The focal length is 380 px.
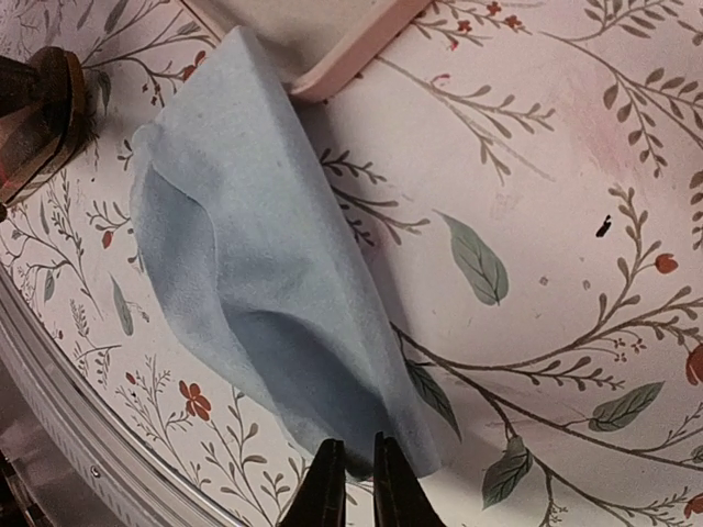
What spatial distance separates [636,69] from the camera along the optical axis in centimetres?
6.7

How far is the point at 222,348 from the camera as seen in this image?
0.366 feet

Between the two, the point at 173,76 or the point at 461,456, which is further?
the point at 173,76

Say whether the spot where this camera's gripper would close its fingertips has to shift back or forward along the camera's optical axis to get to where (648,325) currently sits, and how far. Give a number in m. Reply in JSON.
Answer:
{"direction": "back", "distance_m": 0.018}

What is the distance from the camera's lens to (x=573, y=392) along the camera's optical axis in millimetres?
85

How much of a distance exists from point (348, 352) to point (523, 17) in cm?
10.2

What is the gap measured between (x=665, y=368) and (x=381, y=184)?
94 mm

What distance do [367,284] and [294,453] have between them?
0.076 metres

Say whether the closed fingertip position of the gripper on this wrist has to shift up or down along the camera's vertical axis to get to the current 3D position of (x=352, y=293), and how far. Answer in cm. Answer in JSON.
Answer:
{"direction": "up", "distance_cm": 4.4}

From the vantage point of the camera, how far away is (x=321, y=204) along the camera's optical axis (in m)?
0.090

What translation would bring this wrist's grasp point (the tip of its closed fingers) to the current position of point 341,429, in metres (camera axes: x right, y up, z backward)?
(-0.005, 0.005, -0.006)

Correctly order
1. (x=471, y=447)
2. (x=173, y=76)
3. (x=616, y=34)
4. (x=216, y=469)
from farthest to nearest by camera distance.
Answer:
(x=216, y=469) → (x=173, y=76) → (x=471, y=447) → (x=616, y=34)

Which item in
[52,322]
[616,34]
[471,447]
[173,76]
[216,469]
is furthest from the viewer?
[52,322]

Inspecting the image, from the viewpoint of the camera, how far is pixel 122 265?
0.487ft

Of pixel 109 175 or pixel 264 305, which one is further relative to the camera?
pixel 109 175

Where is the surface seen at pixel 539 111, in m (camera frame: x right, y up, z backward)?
(0.046, 0.037, -0.080)

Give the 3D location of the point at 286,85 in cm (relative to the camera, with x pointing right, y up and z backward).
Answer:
(-1.7, 4.5, -8.8)

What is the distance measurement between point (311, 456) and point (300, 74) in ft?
0.408

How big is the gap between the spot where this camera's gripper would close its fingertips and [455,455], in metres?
0.031

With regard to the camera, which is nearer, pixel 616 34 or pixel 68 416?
pixel 616 34

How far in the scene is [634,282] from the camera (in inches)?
2.99

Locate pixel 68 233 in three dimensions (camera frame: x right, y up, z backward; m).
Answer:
(-0.161, 0.016, -0.170)

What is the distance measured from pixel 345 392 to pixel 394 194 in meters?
0.056

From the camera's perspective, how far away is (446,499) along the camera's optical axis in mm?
103

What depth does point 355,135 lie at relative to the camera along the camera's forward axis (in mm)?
99

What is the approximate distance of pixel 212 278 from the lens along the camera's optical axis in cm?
11.3

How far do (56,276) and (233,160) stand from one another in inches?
6.97
